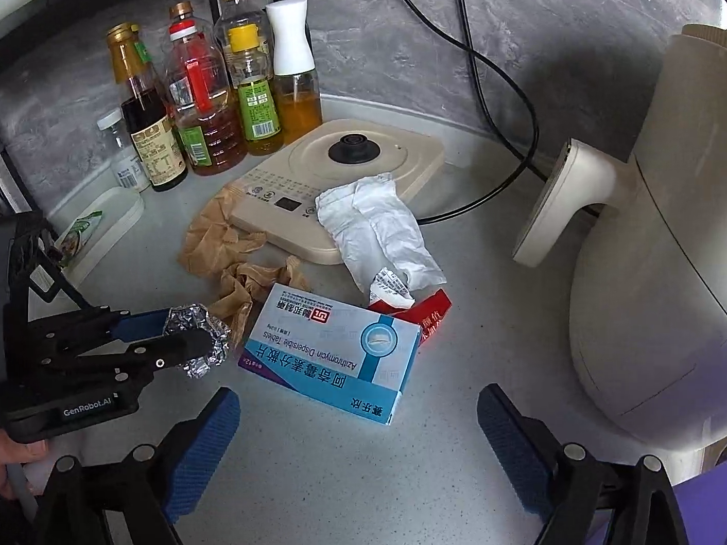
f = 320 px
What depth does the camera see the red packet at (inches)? 8.3
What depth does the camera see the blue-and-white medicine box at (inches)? 7.4
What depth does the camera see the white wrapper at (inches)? 9.5
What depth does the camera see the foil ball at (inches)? 7.5
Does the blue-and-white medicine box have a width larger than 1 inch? Yes
